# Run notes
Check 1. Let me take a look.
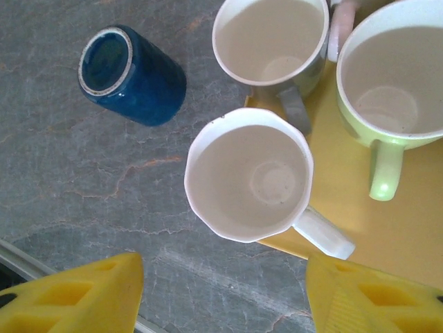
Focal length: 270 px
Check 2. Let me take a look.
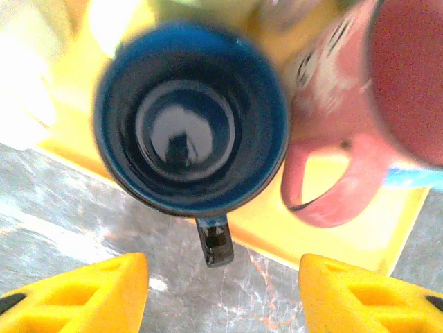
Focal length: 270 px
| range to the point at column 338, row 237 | 23.5 cm |
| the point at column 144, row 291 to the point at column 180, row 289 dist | 13.5 cm |
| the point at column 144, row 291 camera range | 9.0 cm |
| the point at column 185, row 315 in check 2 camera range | 21.5 cm |
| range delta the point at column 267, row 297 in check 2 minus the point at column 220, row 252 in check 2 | 9.6 cm |
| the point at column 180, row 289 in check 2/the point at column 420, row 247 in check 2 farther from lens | the point at column 420, row 247 in check 2 |
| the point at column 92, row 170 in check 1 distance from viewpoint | 36.9 cm |
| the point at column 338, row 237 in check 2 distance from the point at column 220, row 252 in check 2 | 14.5 cm |
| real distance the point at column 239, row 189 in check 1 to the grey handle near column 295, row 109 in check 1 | 9.0 cm |
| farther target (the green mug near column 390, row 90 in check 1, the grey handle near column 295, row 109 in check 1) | the green mug |
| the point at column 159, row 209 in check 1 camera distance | 32.3 cm |
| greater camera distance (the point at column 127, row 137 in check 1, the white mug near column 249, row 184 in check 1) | the point at column 127, row 137 in check 1 |
